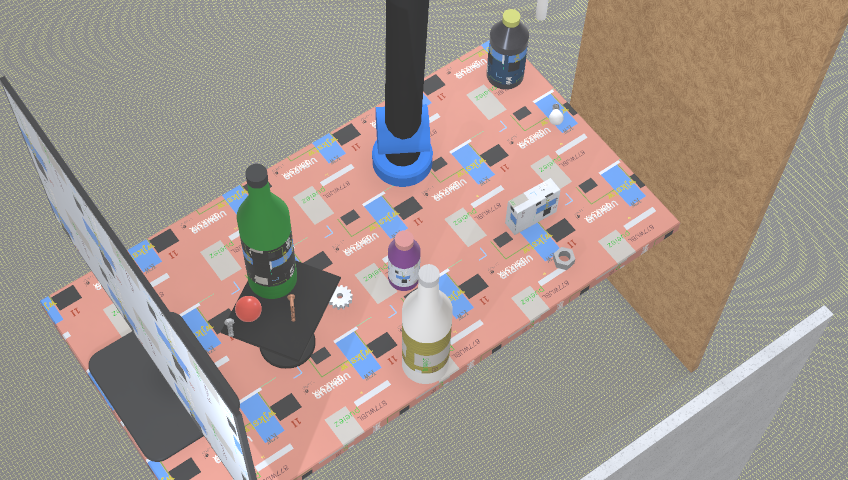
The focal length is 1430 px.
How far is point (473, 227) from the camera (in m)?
2.439
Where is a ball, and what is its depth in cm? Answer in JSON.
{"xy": [248, 308], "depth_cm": 215.5}
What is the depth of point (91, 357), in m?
2.296
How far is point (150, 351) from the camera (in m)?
2.152
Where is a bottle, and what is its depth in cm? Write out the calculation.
Pixel: (266, 237)
Edge pixels: (239, 234), (290, 228)
Span in the image = sqrt((290 - 239)^2 + (234 - 228)^2) = 51 px
Actual span: about 7.3 cm
Depth = focal length * actual span / span in the image = 1430 * 7.3 / 51 = 204.7 cm
